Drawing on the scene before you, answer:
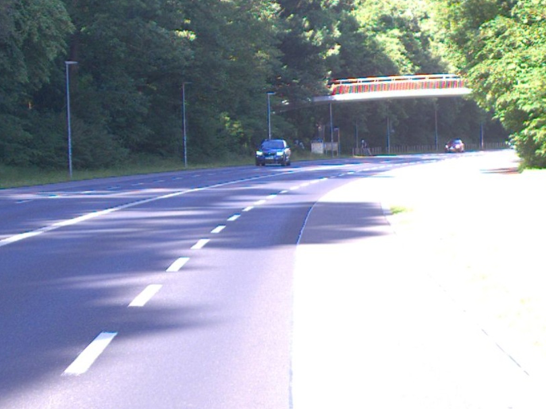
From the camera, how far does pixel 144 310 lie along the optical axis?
2086cm

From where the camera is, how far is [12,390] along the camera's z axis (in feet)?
46.7

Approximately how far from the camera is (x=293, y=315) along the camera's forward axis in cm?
2043

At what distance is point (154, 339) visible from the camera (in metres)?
17.9

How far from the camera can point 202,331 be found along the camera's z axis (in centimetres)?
1864

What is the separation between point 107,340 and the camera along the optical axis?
1774 centimetres

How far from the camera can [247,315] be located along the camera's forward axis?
20.3m
